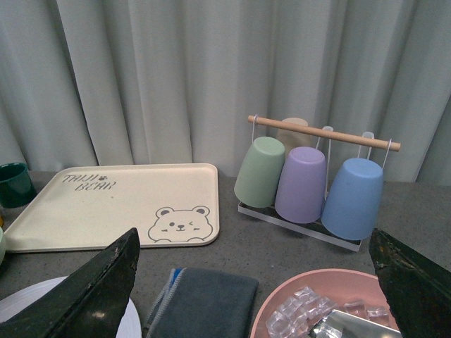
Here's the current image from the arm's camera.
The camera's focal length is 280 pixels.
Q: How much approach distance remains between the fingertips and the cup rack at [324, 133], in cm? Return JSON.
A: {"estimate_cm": 36.4}
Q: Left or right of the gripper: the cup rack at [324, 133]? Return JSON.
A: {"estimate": "right"}
